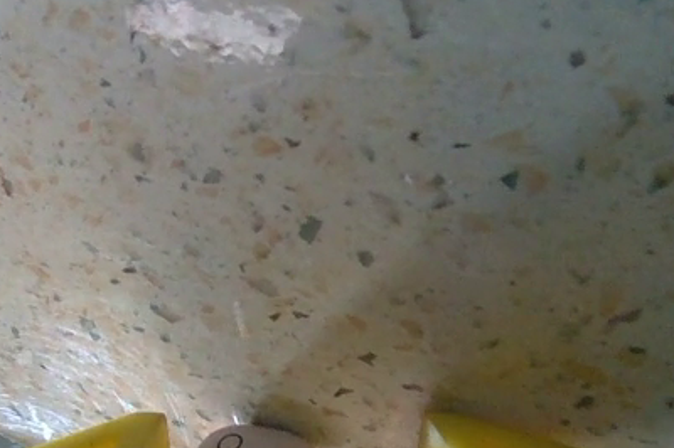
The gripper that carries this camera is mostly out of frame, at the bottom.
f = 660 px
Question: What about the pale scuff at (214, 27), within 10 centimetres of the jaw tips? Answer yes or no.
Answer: yes

